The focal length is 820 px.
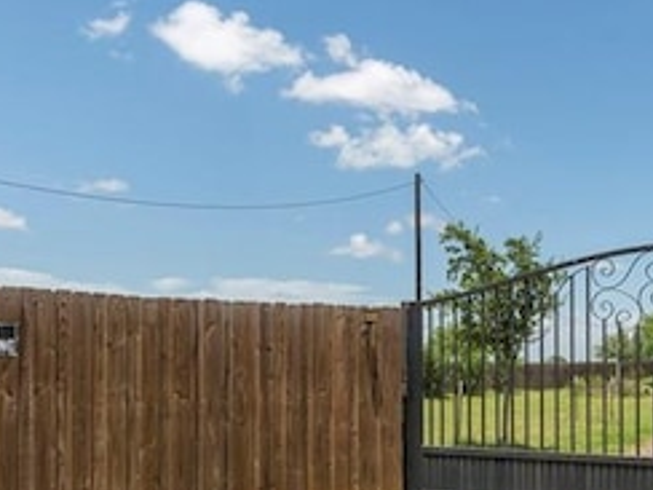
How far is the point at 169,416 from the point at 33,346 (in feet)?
3.48

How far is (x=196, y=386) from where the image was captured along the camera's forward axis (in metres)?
6.59

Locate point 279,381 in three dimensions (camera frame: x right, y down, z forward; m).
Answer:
(-0.36, 1.15, 6.99)

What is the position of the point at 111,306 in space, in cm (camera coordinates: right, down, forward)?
(-146, 48, 631)

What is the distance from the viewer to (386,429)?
7.49 m

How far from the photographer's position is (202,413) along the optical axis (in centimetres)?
660

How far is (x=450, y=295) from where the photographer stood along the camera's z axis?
7.45 meters

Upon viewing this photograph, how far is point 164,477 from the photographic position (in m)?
6.36

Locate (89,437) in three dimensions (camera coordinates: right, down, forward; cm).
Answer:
(-160, 138, 611)

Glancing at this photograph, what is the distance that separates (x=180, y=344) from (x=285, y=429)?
1144 millimetres

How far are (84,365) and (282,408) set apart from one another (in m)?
1.60

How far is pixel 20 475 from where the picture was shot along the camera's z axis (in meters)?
5.79

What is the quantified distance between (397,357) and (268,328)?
1.31 meters

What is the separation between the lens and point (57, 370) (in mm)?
6046

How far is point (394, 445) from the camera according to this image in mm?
7531

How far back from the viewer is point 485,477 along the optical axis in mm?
6978
